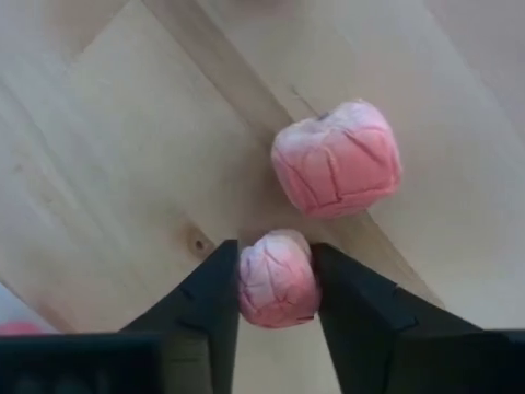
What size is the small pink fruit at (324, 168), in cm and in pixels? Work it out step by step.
Real size ≈ 2.9 cm
Endpoints: (283, 186), (394, 140)
Size in pixels = sqrt((394 - 283)^2 + (186 - 140)^2) = 120 px
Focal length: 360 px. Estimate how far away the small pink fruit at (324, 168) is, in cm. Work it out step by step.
Distance = focal length * real size / size in pixels = 360 * 2.9 / 120 = 8.7 cm
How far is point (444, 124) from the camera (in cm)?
10.3
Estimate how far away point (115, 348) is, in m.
0.03
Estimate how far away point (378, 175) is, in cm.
8.6
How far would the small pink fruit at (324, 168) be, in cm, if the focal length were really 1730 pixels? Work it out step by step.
Distance = focal length * real size / size in pixels = 1730 * 2.9 / 120 = 41.8 cm
